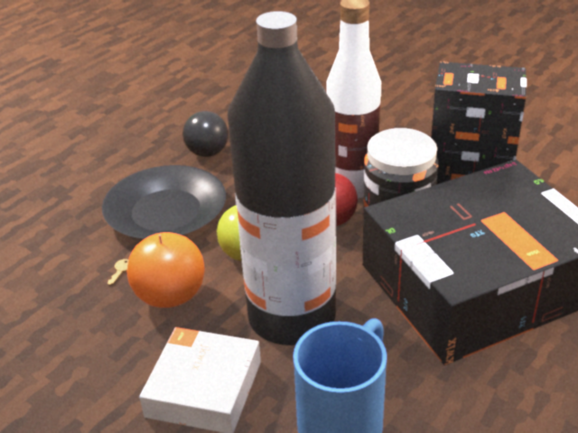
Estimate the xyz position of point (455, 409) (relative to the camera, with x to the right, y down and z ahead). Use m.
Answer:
(0.146, 0.169, 0.682)

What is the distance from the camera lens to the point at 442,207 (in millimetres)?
782

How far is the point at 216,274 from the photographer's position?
2.736ft

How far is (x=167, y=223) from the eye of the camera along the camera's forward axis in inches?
35.44

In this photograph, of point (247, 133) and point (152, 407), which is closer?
point (247, 133)

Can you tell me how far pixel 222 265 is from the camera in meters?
0.845

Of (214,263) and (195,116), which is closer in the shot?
(214,263)

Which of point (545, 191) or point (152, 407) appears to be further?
point (545, 191)

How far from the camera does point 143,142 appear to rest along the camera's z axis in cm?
104.5

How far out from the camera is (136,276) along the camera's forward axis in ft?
2.495

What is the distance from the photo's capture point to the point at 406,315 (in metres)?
0.765

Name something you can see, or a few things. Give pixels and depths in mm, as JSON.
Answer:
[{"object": "bottle", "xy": [284, 187], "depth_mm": 635}, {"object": "ball", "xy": [205, 133], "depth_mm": 973}, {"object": "box", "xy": [201, 380], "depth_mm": 683}]

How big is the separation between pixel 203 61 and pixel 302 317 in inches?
24.22

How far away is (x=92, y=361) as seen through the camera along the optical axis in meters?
0.745

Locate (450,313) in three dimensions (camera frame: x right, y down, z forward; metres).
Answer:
(0.140, 0.085, 0.679)

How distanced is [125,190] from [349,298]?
0.313 m

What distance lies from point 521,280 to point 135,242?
42.4cm

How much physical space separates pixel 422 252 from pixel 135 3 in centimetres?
89.5
